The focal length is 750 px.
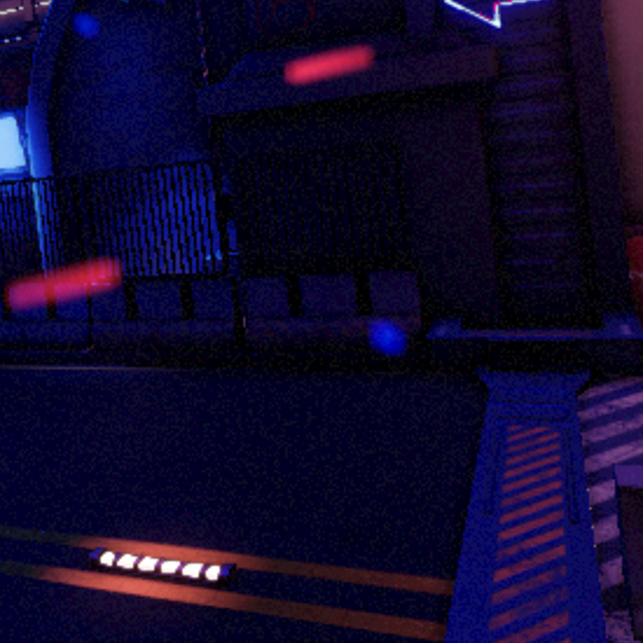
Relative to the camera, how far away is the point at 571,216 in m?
10.9

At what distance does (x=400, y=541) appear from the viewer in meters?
6.42

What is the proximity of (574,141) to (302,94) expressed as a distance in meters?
3.81

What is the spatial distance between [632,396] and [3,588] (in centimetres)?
662

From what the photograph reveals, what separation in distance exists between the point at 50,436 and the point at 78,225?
4.11m

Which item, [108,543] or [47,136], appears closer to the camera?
[108,543]

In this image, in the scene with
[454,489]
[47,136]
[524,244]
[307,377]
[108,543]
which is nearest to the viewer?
[108,543]

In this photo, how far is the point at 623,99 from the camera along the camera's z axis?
10.9m

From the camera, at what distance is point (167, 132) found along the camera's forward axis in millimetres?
15388

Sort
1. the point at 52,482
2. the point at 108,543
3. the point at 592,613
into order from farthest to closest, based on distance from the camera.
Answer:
the point at 52,482, the point at 108,543, the point at 592,613

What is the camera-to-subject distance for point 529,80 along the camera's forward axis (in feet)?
34.6

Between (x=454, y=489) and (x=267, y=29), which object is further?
(x=267, y=29)

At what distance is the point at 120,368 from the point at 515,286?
5.96 metres

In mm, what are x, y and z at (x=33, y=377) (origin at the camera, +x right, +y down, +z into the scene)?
(-4430, 822, 11409)

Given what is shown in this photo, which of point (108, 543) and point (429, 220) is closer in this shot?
point (108, 543)

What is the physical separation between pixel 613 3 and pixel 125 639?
32.9 ft

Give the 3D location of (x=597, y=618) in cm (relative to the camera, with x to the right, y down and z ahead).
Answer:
(161, 170, 533)

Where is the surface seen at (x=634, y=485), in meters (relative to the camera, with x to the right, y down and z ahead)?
(1.84, 0.90, 5.17)

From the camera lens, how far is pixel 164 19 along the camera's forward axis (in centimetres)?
1472

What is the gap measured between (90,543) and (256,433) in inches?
97.6

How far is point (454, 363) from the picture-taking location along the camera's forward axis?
33.4ft

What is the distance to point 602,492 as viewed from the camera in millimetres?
7011

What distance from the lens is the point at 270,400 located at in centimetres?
966
